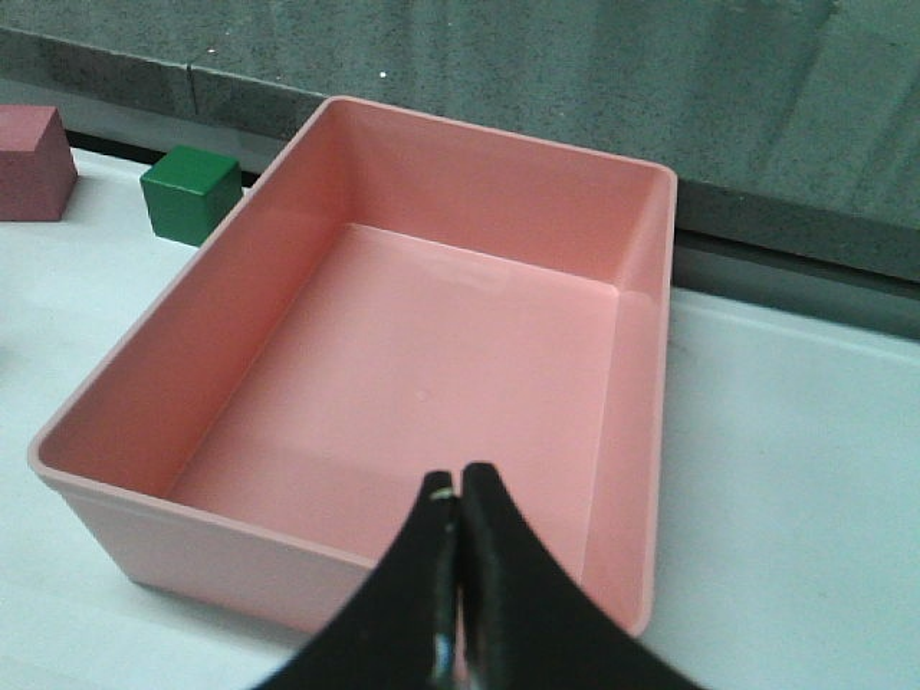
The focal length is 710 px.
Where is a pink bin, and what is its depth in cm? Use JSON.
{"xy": [433, 293], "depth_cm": 50.5}
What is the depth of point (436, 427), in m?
0.42
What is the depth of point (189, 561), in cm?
30.0
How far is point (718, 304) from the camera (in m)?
0.54
